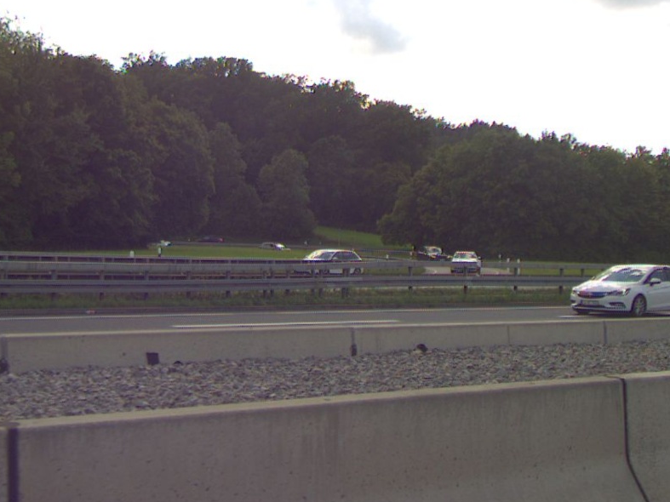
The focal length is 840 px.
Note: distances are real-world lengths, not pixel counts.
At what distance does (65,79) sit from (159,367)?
54159mm

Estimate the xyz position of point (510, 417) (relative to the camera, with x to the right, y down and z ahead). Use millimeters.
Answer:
(939, 884, 4879)

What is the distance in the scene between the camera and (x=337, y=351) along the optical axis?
7014 mm

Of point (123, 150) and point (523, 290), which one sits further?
point (123, 150)

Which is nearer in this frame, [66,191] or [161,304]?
[161,304]

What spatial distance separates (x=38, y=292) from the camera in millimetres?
20327

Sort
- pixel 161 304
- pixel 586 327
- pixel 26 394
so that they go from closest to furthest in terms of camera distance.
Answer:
pixel 26 394 → pixel 586 327 → pixel 161 304

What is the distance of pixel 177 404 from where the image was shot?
13.5 feet

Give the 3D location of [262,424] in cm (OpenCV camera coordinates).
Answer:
(-34, 76, 384)

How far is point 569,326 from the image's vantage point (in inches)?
367

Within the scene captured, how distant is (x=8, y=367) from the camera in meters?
5.42

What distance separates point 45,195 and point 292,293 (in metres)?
33.0

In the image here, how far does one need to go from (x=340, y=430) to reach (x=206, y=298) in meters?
18.6

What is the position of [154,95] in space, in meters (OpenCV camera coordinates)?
(-16.08, -13.30, 73.19)

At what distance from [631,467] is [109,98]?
57.1m

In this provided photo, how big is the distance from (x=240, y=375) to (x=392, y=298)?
834 inches

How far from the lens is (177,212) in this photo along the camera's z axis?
72110mm

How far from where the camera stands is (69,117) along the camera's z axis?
52.4 meters

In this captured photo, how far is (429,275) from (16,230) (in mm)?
32615

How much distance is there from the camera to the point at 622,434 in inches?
218

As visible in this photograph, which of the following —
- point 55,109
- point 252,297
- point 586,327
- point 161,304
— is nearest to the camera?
point 586,327

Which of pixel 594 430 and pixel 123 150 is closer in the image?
pixel 594 430

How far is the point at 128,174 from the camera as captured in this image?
190 feet
